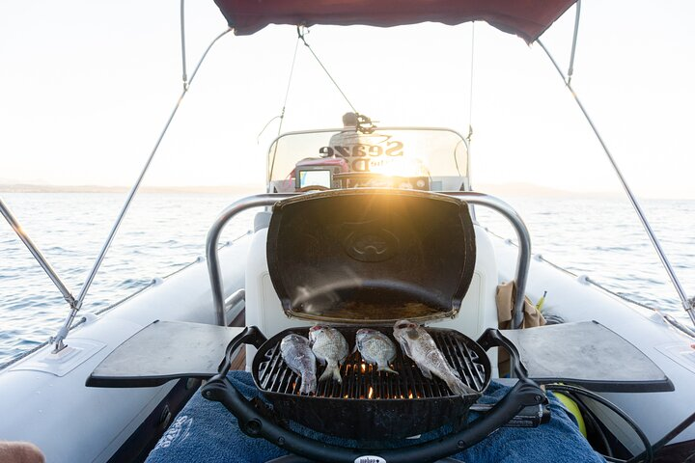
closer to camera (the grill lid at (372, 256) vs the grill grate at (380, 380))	The grill grate
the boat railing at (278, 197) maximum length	0.76 m
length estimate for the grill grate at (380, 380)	0.45 m
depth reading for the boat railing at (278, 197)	1.03 m
